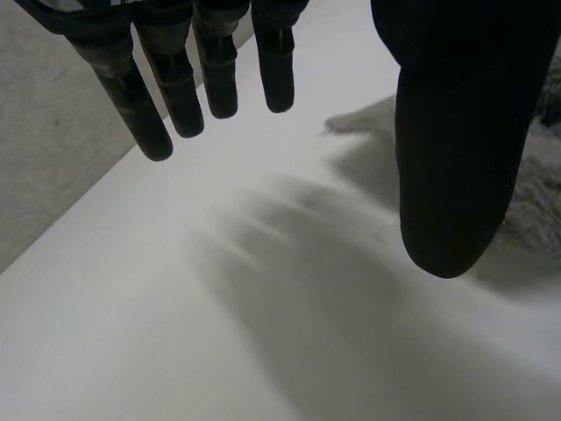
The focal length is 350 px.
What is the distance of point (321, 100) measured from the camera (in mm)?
321

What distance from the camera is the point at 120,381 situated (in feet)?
0.687

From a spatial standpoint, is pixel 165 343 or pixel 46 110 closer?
pixel 165 343

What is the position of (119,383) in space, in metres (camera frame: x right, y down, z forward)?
(-0.099, 0.105, 0.209)

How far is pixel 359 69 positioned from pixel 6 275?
0.550 meters

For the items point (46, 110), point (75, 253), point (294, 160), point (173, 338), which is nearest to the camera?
point (173, 338)

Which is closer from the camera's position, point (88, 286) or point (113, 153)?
point (88, 286)

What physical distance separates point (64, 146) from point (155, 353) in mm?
451

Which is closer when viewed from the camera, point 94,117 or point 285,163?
point 285,163

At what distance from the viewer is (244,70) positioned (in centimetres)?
50.9

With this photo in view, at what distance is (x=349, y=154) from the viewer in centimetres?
25.5

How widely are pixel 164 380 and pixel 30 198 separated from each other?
1.538 ft

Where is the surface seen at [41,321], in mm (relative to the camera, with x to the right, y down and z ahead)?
(-228, 103, 324)

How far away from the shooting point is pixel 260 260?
0.226 meters

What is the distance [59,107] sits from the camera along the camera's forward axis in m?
0.511

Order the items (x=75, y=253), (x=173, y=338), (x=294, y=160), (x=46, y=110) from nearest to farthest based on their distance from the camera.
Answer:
(x=173, y=338)
(x=294, y=160)
(x=75, y=253)
(x=46, y=110)

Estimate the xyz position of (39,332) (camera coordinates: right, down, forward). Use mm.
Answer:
(-220, 108, 309)

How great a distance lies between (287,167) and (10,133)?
44.9cm

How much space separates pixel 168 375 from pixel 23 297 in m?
0.306

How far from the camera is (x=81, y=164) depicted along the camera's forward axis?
546 millimetres

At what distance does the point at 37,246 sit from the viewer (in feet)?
1.680

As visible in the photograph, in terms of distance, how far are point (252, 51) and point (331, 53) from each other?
0.768 feet

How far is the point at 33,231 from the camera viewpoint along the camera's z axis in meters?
0.533
